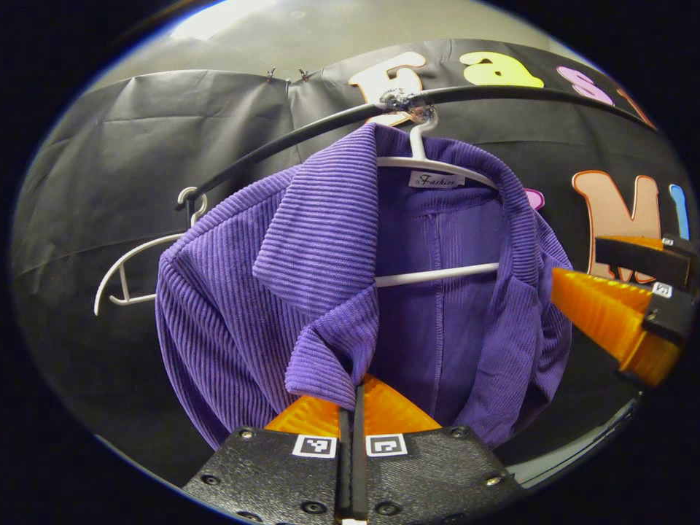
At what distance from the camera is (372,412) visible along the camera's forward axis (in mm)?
86

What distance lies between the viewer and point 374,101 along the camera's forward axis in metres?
0.152

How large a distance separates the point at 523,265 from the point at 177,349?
0.843 ft

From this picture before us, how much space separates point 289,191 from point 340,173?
0.028 metres

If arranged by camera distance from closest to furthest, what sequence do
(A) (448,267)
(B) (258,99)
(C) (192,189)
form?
(A) (448,267) → (C) (192,189) → (B) (258,99)

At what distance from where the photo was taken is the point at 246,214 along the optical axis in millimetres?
115

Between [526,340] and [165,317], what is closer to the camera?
[165,317]

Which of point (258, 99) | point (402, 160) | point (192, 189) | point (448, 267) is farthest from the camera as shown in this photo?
point (258, 99)

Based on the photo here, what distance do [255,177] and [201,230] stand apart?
517 mm

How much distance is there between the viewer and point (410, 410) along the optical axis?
8.6cm

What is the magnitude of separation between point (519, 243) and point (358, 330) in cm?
14.9

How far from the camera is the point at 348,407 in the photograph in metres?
0.087

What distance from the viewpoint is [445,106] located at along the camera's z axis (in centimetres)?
39.9

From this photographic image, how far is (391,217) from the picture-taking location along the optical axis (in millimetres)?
170

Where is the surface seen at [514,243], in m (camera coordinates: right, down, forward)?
(0.131, -0.017, 0.152)

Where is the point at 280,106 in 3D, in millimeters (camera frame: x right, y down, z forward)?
(-240, -610, 607)

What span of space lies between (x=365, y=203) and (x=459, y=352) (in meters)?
0.163

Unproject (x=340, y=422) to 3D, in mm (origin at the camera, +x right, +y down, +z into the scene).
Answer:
(-4, 76, 77)

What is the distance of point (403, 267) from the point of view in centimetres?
17.2

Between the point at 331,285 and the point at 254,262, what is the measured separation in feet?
0.141

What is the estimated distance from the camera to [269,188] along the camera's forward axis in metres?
0.120

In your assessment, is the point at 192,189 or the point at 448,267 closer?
the point at 448,267

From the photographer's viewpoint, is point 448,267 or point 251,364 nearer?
point 251,364
